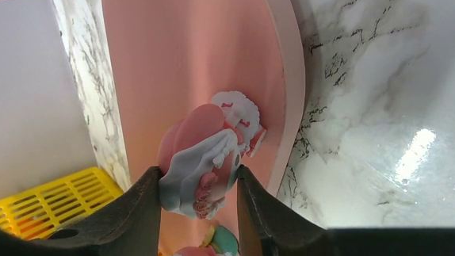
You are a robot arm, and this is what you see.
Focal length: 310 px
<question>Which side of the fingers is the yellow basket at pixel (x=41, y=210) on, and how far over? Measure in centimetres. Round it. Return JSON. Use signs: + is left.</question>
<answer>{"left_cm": 27}</answer>
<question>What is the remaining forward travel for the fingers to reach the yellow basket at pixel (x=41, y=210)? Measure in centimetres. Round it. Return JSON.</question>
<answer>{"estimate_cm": 14}</answer>
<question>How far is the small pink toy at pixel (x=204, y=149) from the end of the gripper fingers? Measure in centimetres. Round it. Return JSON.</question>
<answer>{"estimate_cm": 2}</answer>
